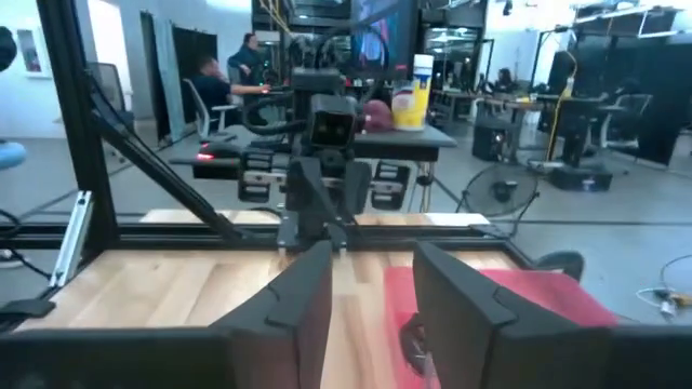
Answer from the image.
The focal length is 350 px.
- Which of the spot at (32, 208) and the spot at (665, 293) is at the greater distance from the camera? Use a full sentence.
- From the camera's viewpoint, the farther of the spot at (32, 208) and the spot at (665, 293) is the spot at (32, 208).
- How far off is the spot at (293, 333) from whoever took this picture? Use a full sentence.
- Looking through the camera, the spot at (293, 333) is about 0.06 m away.
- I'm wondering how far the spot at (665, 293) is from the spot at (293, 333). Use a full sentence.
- The real-world distance between the spot at (293, 333) and the spot at (665, 293) is approximately 2.79 m.
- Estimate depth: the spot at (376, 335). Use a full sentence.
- Along the camera's viewing axis, the spot at (376, 335) is 0.44 m out.
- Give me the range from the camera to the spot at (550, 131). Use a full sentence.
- From the viewpoint of this photo, the spot at (550, 131) is 4.04 m away.
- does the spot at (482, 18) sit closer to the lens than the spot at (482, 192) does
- No.
